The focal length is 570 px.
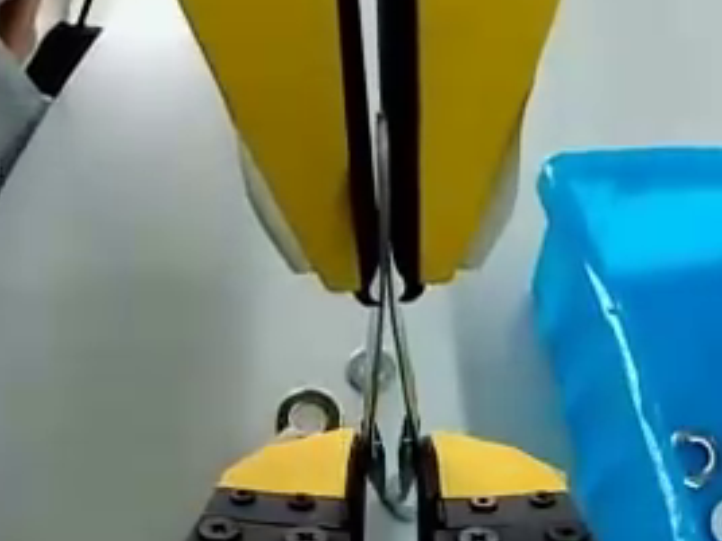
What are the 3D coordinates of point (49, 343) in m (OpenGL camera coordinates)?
(-0.108, -0.029, -0.178)

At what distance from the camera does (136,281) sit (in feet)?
0.64

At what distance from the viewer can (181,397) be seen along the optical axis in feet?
0.55

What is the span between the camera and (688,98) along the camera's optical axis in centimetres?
26.7

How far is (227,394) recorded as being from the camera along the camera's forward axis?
0.17 m

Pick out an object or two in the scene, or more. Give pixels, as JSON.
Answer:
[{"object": "tweezers", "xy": [386, 362]}]

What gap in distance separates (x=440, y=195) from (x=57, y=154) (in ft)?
0.80

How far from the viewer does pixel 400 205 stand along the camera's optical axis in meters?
0.06

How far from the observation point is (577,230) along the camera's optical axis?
5.44 inches

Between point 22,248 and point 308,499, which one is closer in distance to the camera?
point 308,499

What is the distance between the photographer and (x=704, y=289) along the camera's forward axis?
0.18m

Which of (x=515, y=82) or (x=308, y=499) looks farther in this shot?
(x=308, y=499)

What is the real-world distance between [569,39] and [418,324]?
22.7cm

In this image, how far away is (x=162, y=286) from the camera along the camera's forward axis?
19.5 cm

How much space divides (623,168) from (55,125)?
0.863ft

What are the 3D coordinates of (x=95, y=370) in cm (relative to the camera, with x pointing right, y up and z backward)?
(-8.7, -3.5, -17.2)

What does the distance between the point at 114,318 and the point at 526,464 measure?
0.14 metres
